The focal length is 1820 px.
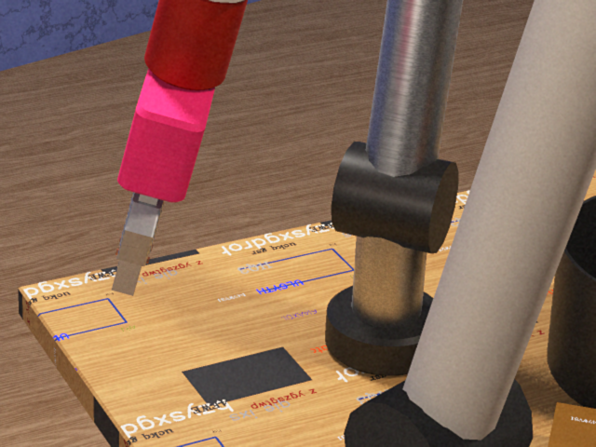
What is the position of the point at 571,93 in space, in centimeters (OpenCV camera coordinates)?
(13.8, -6.6, 92.4)

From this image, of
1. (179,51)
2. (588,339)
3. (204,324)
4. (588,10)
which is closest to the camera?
(588,10)

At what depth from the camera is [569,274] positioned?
4.650 feet

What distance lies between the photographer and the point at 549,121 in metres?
0.937

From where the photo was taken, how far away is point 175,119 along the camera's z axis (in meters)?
1.156

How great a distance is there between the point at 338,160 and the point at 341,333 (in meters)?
2.001

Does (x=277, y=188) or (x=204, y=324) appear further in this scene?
(x=277, y=188)

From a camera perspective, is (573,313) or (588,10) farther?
(573,313)

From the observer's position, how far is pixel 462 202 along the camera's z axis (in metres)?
1.728

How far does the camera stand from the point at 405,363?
1459 millimetres

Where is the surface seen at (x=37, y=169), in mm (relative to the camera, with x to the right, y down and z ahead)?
(-481, -101, 3370)

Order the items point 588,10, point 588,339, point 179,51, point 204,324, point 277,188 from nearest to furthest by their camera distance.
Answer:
point 588,10, point 179,51, point 588,339, point 204,324, point 277,188

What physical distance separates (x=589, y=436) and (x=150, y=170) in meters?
0.407

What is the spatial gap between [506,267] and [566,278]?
43.8 centimetres

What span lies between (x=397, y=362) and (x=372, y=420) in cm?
36.6

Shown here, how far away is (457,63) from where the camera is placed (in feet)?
12.686

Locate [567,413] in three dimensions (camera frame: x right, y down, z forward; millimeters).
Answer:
(204, 143, 1379)

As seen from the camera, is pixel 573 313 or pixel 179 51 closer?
pixel 179 51

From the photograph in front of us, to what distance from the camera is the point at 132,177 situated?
3.868ft

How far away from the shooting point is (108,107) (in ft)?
11.838

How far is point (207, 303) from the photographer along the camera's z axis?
1551 mm

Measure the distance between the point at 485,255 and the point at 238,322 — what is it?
0.554 metres

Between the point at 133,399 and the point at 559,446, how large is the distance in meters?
0.331
